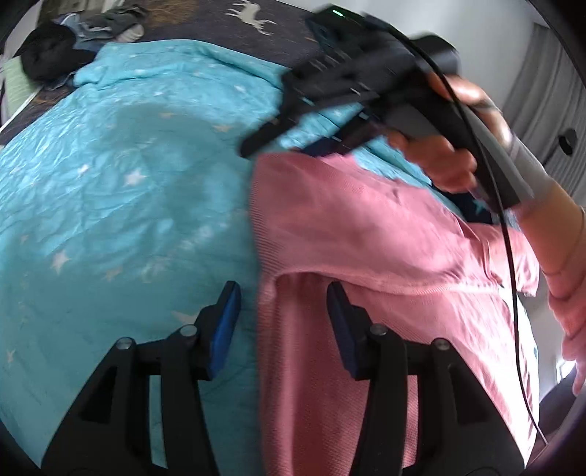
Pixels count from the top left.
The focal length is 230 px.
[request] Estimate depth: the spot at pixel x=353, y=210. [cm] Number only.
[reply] 18.0
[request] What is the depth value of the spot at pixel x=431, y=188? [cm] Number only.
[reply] 44.0
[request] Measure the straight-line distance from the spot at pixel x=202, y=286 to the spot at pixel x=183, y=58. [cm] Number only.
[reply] 72.7
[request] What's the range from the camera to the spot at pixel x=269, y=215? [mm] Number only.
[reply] 157
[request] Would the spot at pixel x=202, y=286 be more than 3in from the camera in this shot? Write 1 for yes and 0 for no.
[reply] 1
